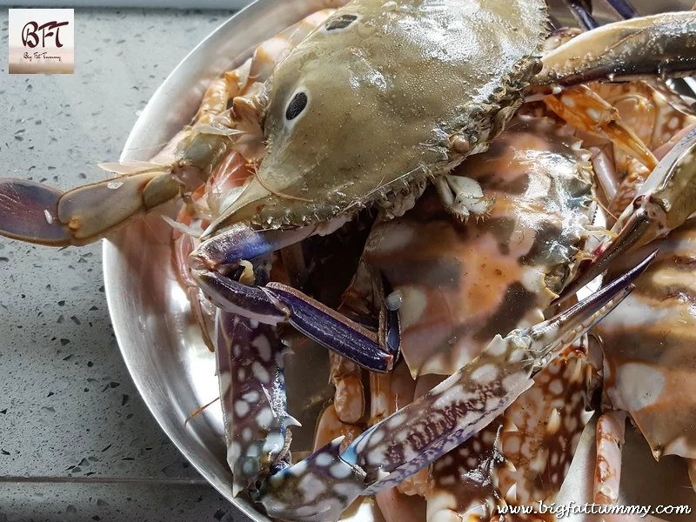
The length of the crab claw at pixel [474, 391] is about 9.3 centimetres.
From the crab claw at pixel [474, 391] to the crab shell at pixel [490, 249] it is 4.7 centimetres.
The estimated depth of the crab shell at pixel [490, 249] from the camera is 26.3 centimetres.
